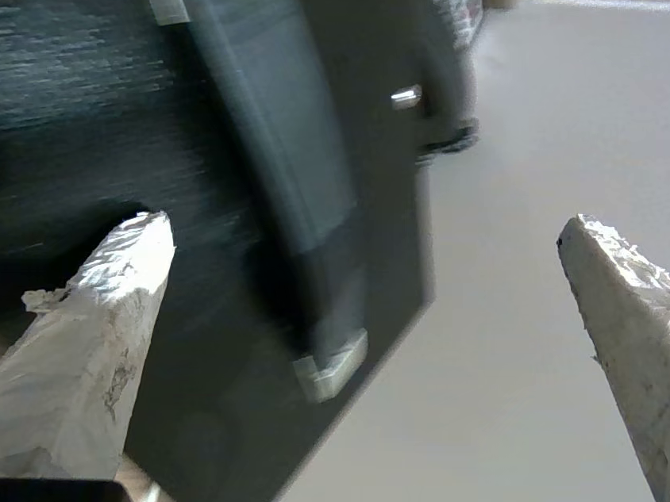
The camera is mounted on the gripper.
> depth from camera for pixel x=144, y=235
Estimated at 0.10 metres.
> Guess how far pixel x=472, y=332 is from the lens.
Maybe 0.41 metres.
> What's the depth to pixel x=240, y=139?
The camera is 0.13 metres from pixel x=240, y=139.
> Relative to the camera, is pixel x=240, y=166 nearer than pixel x=521, y=5?
yes
